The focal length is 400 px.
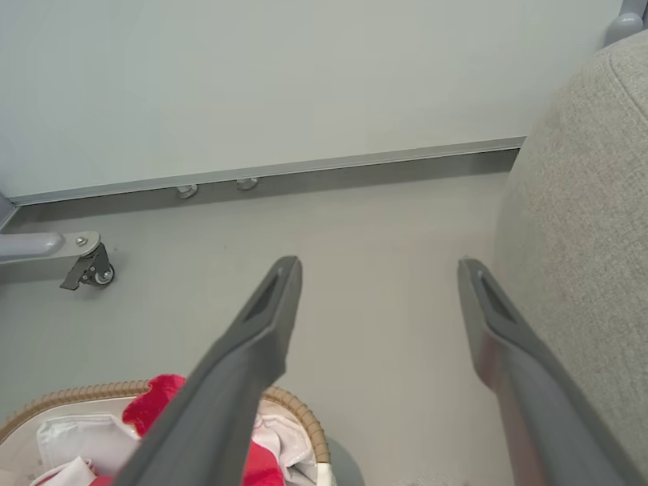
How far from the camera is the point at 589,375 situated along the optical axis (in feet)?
0.538

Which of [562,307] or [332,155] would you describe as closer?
[562,307]

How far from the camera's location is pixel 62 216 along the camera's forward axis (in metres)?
0.781

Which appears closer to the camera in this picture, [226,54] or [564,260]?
[564,260]

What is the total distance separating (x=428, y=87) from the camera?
0.496 meters

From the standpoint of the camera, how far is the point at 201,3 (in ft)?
1.473

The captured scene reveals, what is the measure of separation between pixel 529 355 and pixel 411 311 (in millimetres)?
422

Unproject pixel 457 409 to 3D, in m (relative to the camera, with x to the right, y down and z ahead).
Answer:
(0.139, 0.174, 0.398)

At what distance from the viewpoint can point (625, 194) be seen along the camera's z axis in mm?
160

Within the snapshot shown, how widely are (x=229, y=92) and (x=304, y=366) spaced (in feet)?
1.197

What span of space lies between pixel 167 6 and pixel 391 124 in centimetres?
30.5

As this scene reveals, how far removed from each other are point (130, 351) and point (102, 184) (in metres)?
0.291

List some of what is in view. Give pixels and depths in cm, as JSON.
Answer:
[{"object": "caster", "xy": [85, 266], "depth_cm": 59.7}]

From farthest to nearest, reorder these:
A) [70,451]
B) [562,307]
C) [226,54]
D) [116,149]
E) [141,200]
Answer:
1. [141,200]
2. [116,149]
3. [226,54]
4. [70,451]
5. [562,307]

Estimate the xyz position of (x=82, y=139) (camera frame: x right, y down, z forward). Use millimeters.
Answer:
(-355, -152, 605)

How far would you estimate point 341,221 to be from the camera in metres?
0.612

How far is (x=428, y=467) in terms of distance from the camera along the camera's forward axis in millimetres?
373

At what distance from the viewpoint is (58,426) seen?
35.4 cm
